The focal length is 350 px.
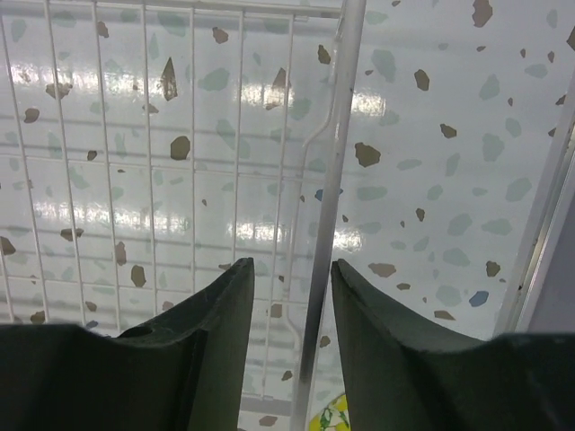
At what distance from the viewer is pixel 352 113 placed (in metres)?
0.237

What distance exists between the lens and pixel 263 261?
0.906 feet

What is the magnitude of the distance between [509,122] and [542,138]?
1.01 inches

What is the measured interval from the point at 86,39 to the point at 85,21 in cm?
1.1

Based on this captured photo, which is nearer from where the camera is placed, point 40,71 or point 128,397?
point 128,397

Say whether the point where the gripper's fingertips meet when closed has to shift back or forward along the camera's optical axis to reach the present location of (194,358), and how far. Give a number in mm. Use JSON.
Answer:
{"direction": "back", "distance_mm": 88}

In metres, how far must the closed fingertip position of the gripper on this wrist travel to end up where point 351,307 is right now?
0.056

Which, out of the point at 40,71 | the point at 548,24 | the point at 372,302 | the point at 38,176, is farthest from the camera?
the point at 38,176

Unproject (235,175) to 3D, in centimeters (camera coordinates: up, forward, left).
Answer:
(3.3, 25.3, 4.2)

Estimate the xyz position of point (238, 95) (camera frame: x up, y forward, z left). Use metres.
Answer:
(0.084, 0.236, 0.037)

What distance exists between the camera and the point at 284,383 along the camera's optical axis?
313 mm

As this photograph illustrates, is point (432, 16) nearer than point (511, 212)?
Yes

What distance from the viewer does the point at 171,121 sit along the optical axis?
0.245m

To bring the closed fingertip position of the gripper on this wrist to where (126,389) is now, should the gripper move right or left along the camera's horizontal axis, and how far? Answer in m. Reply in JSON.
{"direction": "left", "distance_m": 0.020}

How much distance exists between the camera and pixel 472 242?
26.2 centimetres

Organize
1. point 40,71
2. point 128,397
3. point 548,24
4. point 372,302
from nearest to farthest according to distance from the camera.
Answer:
point 128,397 < point 372,302 < point 548,24 < point 40,71

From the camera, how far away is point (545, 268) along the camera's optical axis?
277mm

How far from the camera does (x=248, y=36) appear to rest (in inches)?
8.88

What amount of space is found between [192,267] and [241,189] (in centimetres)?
7.5

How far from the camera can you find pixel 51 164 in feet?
0.851

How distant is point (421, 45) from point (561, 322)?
0.840 ft

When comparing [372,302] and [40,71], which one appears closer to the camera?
[372,302]

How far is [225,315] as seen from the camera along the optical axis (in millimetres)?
87

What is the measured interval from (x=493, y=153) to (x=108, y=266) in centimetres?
30.3

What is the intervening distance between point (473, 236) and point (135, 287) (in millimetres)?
269

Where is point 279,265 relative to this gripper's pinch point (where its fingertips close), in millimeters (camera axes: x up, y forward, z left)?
(-17, 127, 10)

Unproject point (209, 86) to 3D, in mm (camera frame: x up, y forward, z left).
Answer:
(90, 236, 57)
